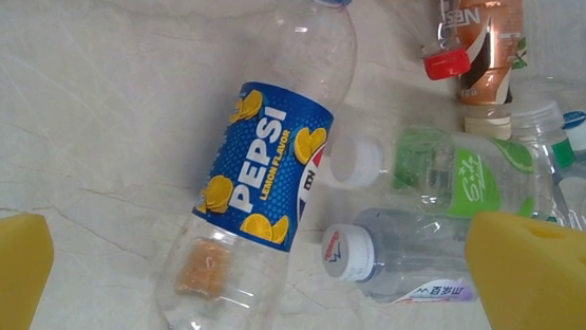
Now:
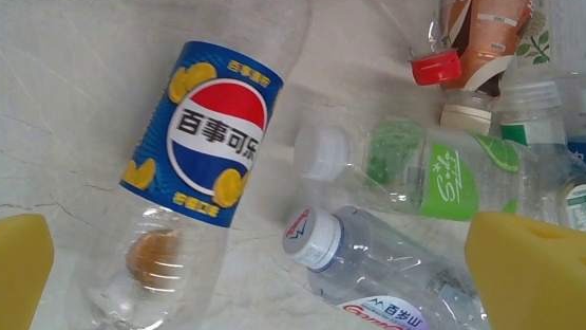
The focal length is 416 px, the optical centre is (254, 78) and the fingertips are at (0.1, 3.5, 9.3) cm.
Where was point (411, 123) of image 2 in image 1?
[435, 130]
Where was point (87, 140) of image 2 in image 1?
[82, 145]
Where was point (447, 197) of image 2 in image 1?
[472, 197]
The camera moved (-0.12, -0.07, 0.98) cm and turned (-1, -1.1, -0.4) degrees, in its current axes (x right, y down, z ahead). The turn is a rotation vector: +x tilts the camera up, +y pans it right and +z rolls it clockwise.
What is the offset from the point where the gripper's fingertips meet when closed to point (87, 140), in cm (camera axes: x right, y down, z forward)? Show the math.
Same point in image 1: (82, 145)
Lens distortion: small
With the camera's turn undone = (82, 145) rotated by (1, 1.1, 0.4) degrees = (91, 136)
Disparity in x = 91 - 87 = 4 px, too small to triangulate
Depth by eye ≈ 22.1 cm
Right of the camera = (x - centre x) · depth / focal length = (87 - 254) · 22.1 / 416 = -8.9 cm
Down from the camera = (y - centre y) · depth / focal length = (140 - 78) · 22.1 / 416 = 3.3 cm
Offset = (right, down, depth) - fingertips = (-8.9, 3.3, 22.1) - (0.1, 3.5, 9.3) = (-9.0, -0.2, 12.8) cm
Between the fingers? no
